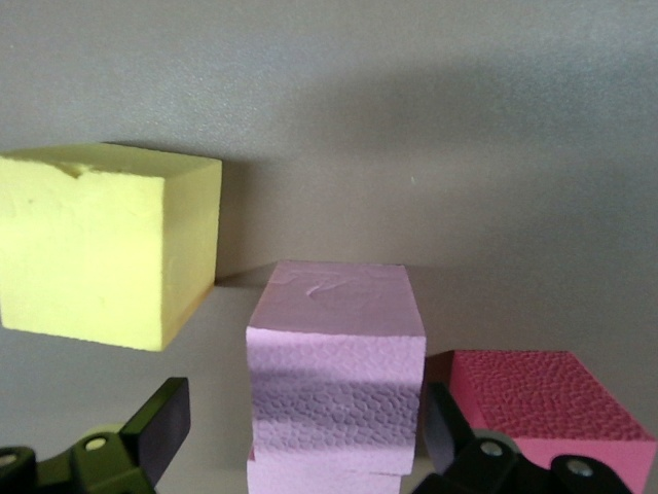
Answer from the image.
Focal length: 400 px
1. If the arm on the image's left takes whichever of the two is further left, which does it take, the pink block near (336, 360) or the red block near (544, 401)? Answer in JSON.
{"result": "the pink block"}
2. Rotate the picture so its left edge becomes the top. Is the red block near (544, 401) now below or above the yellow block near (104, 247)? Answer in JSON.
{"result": "below"}
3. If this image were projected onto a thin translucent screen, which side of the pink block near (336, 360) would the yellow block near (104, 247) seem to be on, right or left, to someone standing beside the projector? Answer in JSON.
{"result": "left"}
